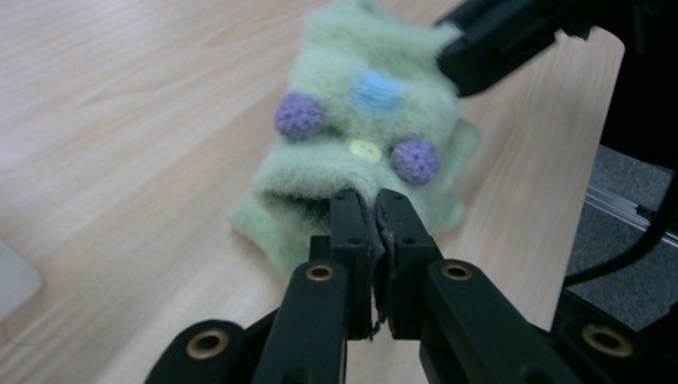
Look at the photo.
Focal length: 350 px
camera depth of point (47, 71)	21 cm
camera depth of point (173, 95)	21 cm
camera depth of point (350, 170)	9 cm
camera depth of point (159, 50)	23 cm
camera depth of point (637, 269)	93 cm
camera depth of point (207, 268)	15 cm
